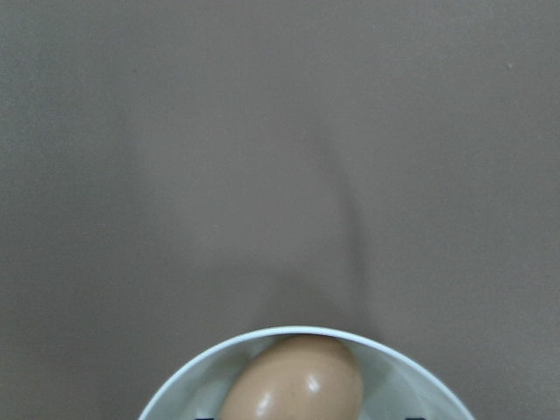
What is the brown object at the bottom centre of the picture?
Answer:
An egg
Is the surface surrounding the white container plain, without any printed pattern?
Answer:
Yes, the surface is plain.
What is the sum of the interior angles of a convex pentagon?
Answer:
540 degrees
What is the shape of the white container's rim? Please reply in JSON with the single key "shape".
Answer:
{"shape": "round"}
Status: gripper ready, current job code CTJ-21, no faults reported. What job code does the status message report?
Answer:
The reported job code is CTJ-21.
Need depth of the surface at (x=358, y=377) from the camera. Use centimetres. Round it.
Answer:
Roughly 15 centimetres.
